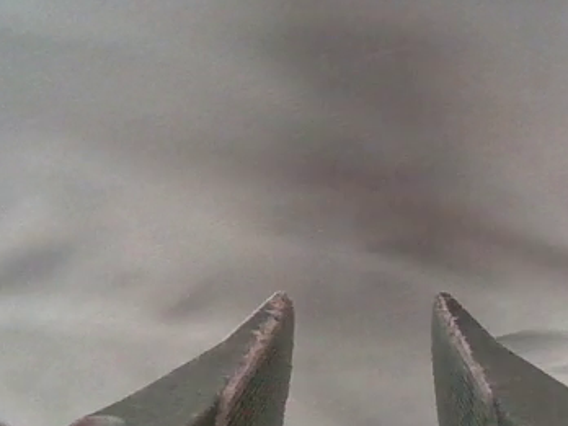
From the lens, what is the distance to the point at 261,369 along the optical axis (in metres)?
0.106

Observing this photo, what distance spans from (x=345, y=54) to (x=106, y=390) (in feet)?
0.480

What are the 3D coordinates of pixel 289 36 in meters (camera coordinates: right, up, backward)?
(0.002, 0.041, -0.153)

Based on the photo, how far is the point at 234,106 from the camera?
0.541 feet

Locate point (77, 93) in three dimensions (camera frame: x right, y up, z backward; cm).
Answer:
(-5.2, 3.0, -17.2)

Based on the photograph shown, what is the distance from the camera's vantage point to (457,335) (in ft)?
0.370

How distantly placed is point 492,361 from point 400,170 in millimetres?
74

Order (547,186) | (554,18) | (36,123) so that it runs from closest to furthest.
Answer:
(554,18) → (547,186) → (36,123)

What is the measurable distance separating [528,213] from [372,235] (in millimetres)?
42

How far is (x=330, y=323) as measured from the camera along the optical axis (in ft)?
0.636

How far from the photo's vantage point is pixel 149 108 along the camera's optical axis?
6.70 inches

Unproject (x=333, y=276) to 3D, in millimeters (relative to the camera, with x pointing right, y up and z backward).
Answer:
(15, -18, -185)

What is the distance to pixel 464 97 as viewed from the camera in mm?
151

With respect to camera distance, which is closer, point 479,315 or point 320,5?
point 320,5

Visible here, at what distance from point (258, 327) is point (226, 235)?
0.065 meters

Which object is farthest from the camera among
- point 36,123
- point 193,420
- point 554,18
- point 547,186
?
point 36,123

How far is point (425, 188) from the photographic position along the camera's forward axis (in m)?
0.165

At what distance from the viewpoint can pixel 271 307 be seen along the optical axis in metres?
0.133

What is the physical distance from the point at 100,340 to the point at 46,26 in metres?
0.101

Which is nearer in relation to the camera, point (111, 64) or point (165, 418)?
point (165, 418)

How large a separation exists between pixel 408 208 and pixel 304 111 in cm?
3.8

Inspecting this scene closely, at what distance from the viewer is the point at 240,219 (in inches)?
7.15

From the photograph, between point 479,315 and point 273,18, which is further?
point 479,315
